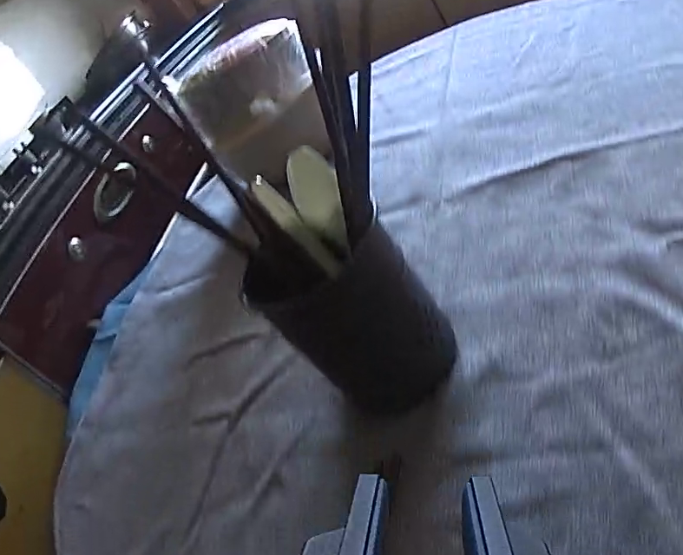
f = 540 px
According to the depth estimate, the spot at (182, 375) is 446 mm from the camera.
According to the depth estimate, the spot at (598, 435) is 216 mm from the camera.
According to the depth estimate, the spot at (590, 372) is 241 mm from the camera.
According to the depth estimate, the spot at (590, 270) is 282 mm from the camera.
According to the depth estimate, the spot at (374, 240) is 242 mm from the camera.
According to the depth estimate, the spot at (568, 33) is 506 mm from the camera.
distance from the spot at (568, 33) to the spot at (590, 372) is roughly 433 mm
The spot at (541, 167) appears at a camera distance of 369 mm.
